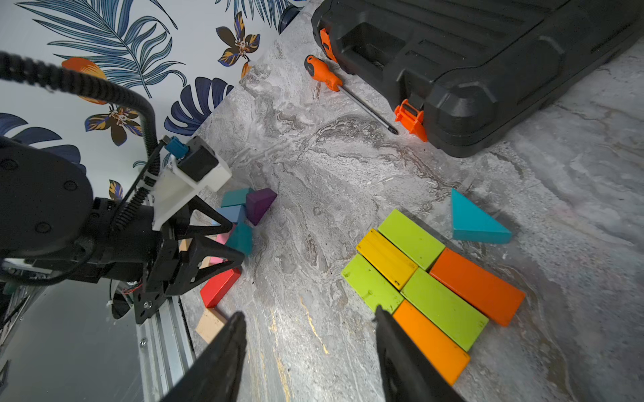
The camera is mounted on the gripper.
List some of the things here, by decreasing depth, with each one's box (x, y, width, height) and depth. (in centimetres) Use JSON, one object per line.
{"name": "orange screwdriver", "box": [305, 55, 93, 80], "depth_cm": 41.2}
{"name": "purple block", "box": [246, 188, 31, 38], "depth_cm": 34.4}
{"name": "red block", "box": [200, 268, 41, 40], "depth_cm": 31.5}
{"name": "beige wooden block", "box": [196, 309, 30, 34], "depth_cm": 29.9}
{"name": "green block", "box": [342, 254, 62, 60], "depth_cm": 22.9}
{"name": "yellow block", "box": [356, 229, 62, 61], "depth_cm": 22.9}
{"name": "green block", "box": [378, 209, 67, 62], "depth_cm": 22.2}
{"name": "black tool case", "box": [312, 0, 332, 157], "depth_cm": 20.7}
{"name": "blue block", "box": [451, 189, 61, 55], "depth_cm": 19.8}
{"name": "green block", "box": [401, 270, 88, 81], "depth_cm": 18.6}
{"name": "orange block", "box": [430, 248, 96, 78], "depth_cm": 18.1}
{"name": "orange block", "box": [393, 300, 77, 86], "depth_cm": 17.9}

